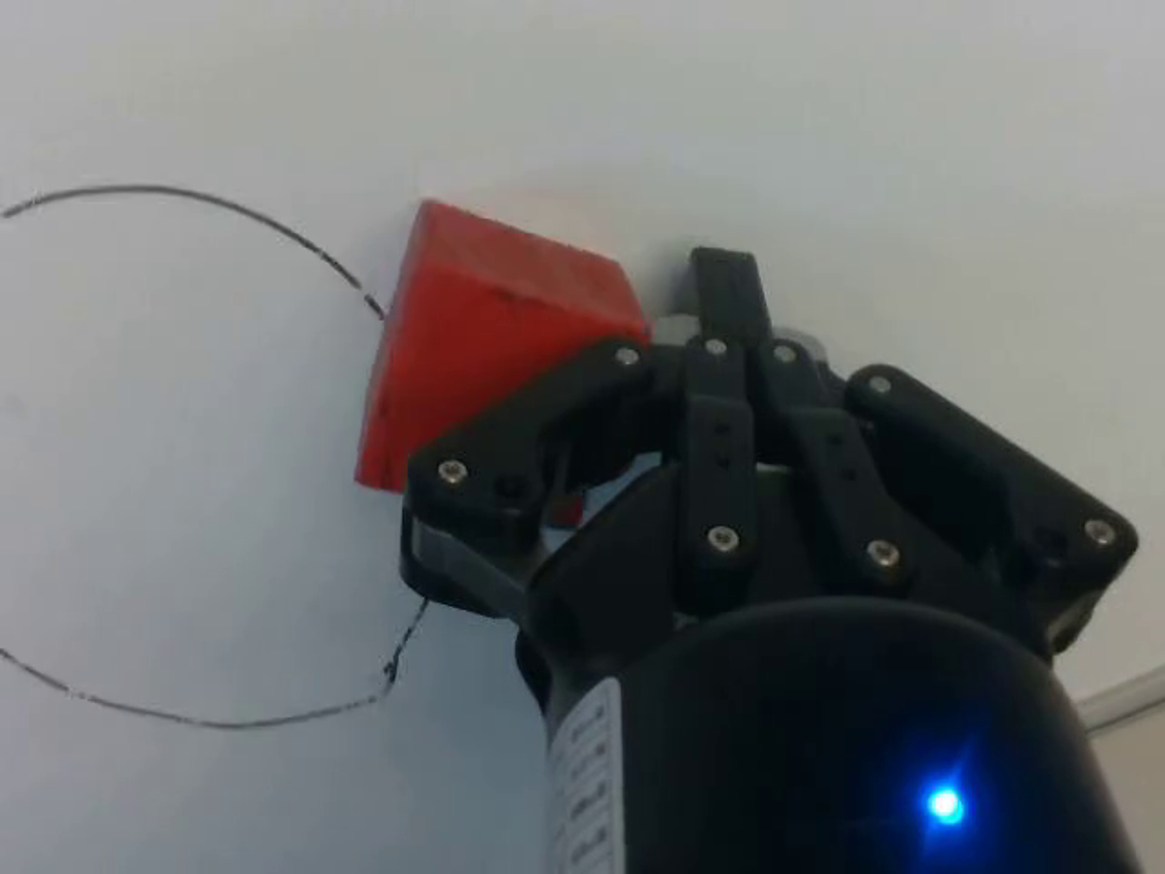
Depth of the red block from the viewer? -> 21.9 centimeters
